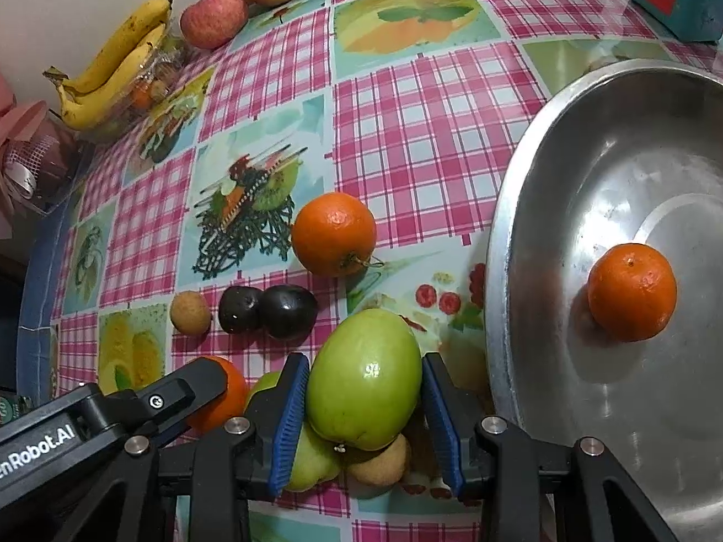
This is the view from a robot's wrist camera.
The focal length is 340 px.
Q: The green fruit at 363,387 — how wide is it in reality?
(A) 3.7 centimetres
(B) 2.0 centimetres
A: A
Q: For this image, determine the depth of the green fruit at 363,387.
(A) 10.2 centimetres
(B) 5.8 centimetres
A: A
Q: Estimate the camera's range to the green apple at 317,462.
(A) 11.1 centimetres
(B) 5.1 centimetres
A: A
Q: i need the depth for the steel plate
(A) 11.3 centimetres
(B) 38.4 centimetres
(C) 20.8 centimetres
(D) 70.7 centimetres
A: A
